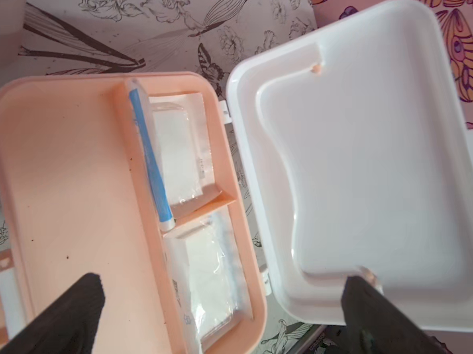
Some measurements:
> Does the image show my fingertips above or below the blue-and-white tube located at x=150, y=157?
In the image, the fingertips are below the blue-and-white tube located at x=150, y=157.
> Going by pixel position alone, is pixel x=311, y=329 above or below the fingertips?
Pixel x=311, y=329 appears below the fingertips in the picture.
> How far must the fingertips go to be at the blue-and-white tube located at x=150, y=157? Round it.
The blue-and-white tube located at x=150, y=157 is 4 in away.
